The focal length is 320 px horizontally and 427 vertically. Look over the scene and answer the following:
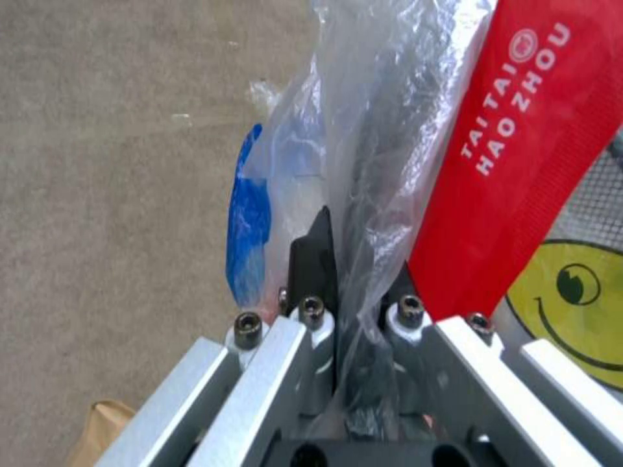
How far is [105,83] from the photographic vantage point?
61.9 cm

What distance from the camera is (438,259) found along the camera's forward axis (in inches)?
6.24

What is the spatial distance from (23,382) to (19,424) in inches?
1.49

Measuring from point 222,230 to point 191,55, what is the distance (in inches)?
14.11

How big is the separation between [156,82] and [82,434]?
1.672 ft

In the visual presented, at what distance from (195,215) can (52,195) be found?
8.57 inches

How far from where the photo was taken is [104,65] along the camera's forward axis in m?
0.64

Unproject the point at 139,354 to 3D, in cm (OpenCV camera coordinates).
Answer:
(-25.4, 13.6, 46.8)

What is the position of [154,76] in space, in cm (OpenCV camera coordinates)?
(-33.3, -25.0, 67.2)

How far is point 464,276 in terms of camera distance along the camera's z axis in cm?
15.1

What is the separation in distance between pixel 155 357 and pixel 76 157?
300 millimetres

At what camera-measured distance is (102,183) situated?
21.22 inches

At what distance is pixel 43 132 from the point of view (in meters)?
0.53

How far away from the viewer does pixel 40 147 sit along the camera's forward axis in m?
0.52

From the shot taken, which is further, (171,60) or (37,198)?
(171,60)

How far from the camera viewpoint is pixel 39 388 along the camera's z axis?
1.345 feet

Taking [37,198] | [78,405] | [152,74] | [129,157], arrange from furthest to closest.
[152,74], [129,157], [37,198], [78,405]

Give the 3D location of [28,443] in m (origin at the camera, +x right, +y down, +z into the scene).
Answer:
(-0.351, 0.197, 0.390)

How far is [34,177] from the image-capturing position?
1.646ft

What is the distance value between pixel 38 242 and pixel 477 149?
0.58m

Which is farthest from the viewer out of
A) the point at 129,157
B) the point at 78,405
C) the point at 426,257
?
the point at 129,157

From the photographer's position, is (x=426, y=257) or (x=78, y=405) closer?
(x=426, y=257)
